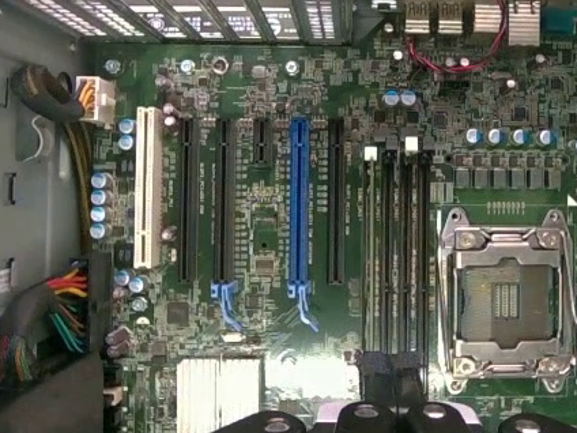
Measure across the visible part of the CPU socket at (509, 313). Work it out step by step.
Actual span ≈ 8.3 cm
Edge pixels: (508, 376), (511, 227)
Span in the image = √((511 - 508)² + (376 - 227)²) = 149 px
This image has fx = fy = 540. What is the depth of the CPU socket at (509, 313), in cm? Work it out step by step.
Depth = focal length × actual span / span in the image = 540 × 8.3 / 149 = 30.1 cm
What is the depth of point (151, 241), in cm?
28.5
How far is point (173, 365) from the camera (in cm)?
29.5
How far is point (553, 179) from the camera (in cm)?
29.8
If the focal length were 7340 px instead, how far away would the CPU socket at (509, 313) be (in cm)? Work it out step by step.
Depth = focal length × actual span / span in the image = 7340 × 8.3 / 149 = 408.9 cm
